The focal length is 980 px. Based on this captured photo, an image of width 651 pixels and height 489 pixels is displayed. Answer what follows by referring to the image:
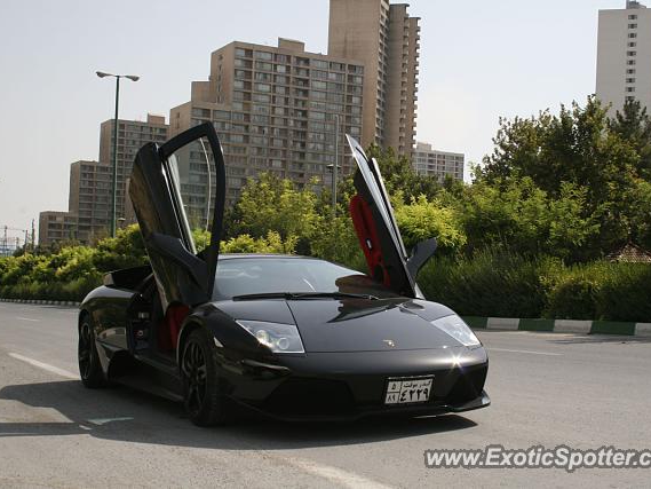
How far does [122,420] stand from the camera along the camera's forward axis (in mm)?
6474

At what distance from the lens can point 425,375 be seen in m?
5.61

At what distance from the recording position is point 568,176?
136 feet

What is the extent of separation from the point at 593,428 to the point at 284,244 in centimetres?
3844

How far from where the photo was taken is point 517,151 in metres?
45.3

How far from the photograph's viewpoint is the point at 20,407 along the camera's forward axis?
7.15 metres

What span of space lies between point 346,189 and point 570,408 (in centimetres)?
6970

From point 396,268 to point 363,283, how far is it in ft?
0.86

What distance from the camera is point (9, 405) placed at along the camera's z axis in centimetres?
723

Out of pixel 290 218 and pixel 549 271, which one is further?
pixel 290 218

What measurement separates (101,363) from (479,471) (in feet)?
14.1

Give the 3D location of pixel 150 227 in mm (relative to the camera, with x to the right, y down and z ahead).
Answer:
(-1301, -128, 7322)

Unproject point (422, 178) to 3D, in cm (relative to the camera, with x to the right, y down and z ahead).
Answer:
(781, -533, 7893)

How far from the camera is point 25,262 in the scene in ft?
251

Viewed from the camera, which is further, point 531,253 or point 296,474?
point 531,253

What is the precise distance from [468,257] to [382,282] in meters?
19.4

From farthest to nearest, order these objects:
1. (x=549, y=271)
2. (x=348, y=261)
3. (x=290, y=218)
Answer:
(x=290, y=218) → (x=348, y=261) → (x=549, y=271)

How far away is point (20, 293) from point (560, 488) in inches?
2761

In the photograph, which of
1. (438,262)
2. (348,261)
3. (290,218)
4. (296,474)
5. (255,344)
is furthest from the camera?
(290,218)

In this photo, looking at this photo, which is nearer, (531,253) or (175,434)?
(175,434)

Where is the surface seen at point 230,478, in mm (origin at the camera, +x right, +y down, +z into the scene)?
(-441, 1084, 4571)

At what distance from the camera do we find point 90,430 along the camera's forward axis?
6101mm

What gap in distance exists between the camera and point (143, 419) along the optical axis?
652 centimetres
